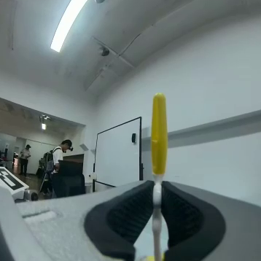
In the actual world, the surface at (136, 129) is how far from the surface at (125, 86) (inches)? 54.8 inches.
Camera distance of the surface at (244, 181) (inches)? 24.8 inches.
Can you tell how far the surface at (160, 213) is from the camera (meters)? 0.095 meters.
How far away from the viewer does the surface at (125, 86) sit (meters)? 2.495 meters.
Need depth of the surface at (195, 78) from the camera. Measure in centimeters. 115.8 centimeters.
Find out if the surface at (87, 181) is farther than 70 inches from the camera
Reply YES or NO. YES.
